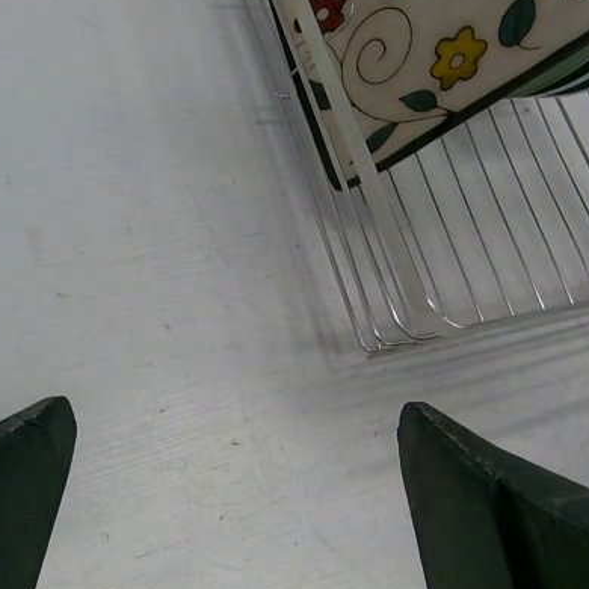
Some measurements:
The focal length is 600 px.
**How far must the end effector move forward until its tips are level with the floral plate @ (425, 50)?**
roughly 283 millimeters

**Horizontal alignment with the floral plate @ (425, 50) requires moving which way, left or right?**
right

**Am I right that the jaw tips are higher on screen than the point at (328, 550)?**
yes

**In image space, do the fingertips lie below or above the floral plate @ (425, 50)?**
below

